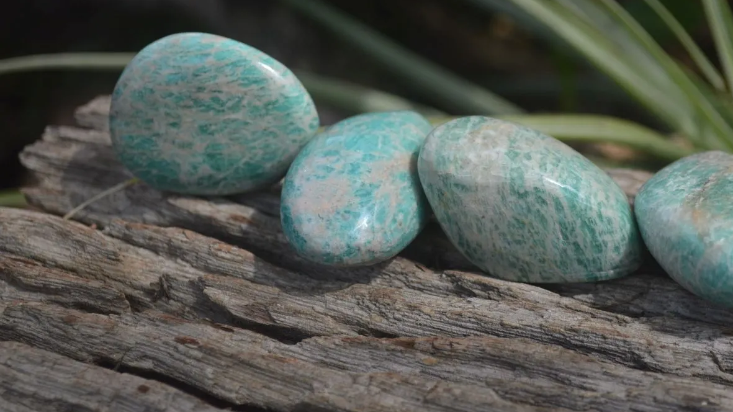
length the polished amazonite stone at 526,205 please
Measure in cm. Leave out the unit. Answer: 5.7
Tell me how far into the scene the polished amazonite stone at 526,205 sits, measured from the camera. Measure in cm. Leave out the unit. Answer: 25.6
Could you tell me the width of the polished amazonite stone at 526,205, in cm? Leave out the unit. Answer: 3.5
